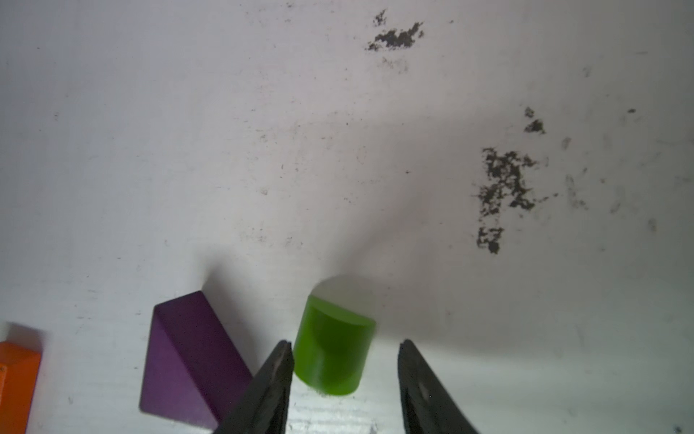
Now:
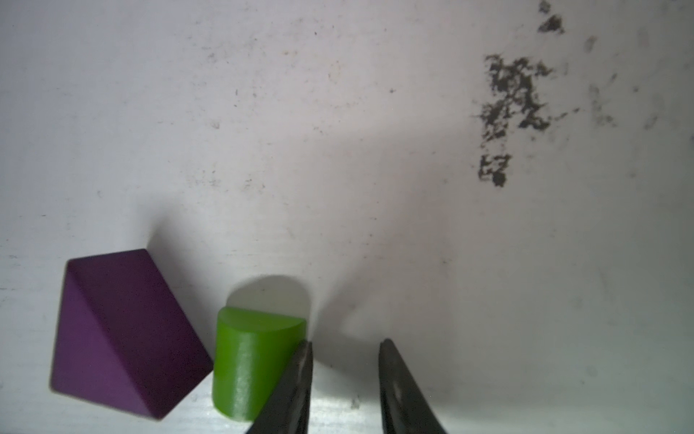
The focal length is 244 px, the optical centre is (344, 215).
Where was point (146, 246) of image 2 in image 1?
[202, 288]
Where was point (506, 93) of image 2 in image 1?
[499, 179]
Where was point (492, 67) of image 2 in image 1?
[488, 158]
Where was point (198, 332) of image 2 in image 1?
[243, 363]
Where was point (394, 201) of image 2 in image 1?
[408, 261]
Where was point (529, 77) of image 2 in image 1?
[518, 167]
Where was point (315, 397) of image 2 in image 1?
[338, 423]
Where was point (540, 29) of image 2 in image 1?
[526, 130]
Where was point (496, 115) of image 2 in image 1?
[491, 196]
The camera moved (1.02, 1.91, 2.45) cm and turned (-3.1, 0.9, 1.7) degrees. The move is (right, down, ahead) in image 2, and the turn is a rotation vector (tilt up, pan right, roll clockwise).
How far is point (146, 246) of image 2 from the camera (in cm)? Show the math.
In image 1: (202, 288)
Lens distortion: small
Without the rotation = (202, 288) rotated by (3.1, -0.9, -1.7) degrees = (201, 279)
Parallax in x = 201 - 146 = 55 px
Pixels from centre = 201 - 344 = -143 px
Depth = (focal length * move right - pixels from centre * move ahead) / parallax = (244 * 1.02 - (-143) * 2.45) / 55 = (248.88 - (-350.35)) / 55 = 599.23 / 55 = 10.9 cm
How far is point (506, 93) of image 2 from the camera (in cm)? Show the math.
In image 1: (499, 179)
Lens distortion: small, but non-square pixels can throw off triangulation
Estimated depth ~ 9.5 cm
